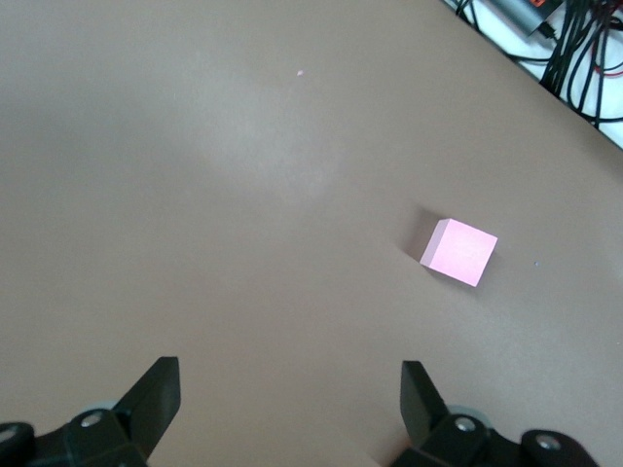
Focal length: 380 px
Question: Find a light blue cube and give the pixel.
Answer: I don't see any light blue cube in this image.

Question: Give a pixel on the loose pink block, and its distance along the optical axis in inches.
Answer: 459,251, 17.3 inches

